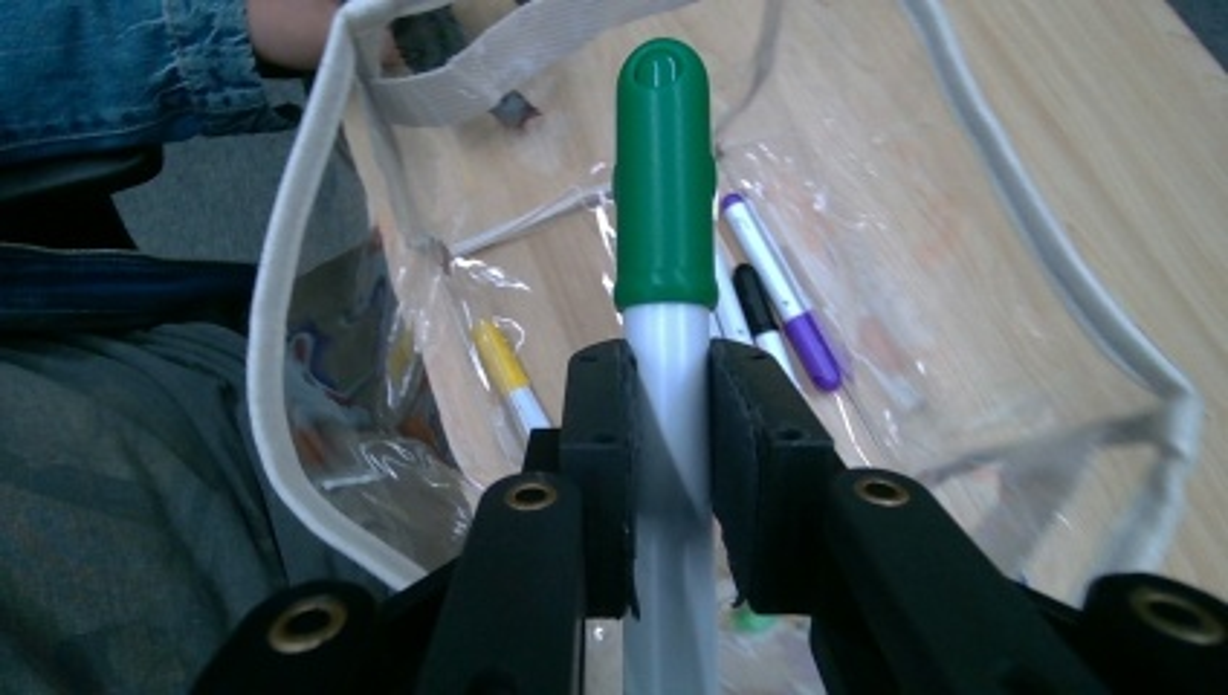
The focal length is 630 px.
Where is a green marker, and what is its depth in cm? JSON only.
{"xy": [661, 166], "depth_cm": 12.4}
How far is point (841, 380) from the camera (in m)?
0.353
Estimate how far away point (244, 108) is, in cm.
40.1
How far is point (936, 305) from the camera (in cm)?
38.8
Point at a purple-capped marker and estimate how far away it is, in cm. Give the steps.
Location: (760, 250)
Endpoints: (730, 194), (833, 388)
Span in the image = sqrt((833 - 730)^2 + (388 - 194)^2) = 220 px
Physical span ≈ 13.4 cm
Distance from the camera = focal length * physical span / span in the image = 630 * 13.4 / 220 = 38.4 cm
